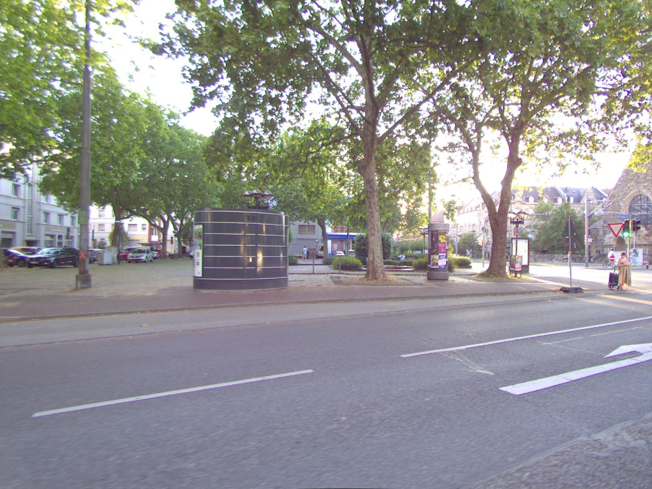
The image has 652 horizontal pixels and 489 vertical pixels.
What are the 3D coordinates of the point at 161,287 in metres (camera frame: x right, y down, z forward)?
(-5.71, 1.45, 14.32)

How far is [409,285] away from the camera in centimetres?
1591

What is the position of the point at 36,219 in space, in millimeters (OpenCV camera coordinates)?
(-41620, -3424, 60161)

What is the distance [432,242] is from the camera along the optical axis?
20152 mm

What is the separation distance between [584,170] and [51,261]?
117ft

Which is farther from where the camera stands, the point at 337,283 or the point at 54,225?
the point at 54,225

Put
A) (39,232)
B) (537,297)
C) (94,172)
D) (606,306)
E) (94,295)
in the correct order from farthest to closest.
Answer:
(39,232), (94,172), (537,297), (94,295), (606,306)

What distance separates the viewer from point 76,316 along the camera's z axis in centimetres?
995

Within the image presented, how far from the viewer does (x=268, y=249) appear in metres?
14.3

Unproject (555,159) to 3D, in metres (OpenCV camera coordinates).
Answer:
(15.19, -5.37, 25.75)

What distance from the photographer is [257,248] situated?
46.3ft

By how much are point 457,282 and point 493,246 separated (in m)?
5.84

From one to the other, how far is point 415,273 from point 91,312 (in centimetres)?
1608

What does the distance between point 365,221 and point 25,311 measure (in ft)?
42.5

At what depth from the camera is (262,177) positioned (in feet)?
76.8

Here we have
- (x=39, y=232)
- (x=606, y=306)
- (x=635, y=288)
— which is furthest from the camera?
(x=39, y=232)

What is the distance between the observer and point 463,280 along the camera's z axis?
60.2ft

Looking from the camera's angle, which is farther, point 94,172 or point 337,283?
point 94,172

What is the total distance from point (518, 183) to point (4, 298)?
31.3 metres

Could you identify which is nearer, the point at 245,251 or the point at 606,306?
the point at 606,306

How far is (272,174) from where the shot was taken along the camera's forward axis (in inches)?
993

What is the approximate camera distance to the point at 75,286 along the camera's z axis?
14.3m

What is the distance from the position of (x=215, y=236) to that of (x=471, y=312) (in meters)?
8.52
